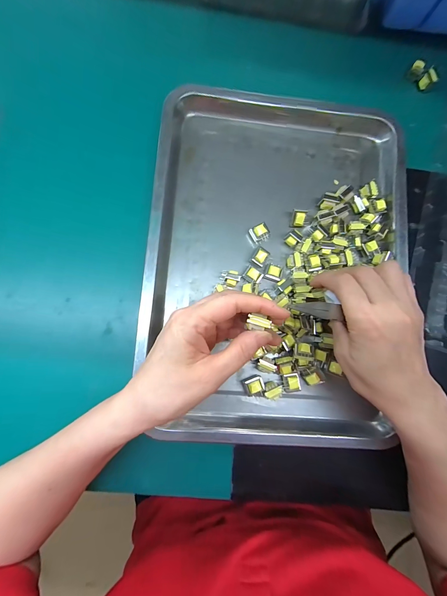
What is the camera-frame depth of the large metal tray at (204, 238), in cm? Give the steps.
Opposite edges: (270, 95), (270, 445)
Real span across the view ≈ 39.4 cm
Apparent span = 445 - 95 = 350 px
Focal length ≈ 250 px
Depth = focal length · real span / apparent span = 250 · 39.4 / 350 = 28.1 cm
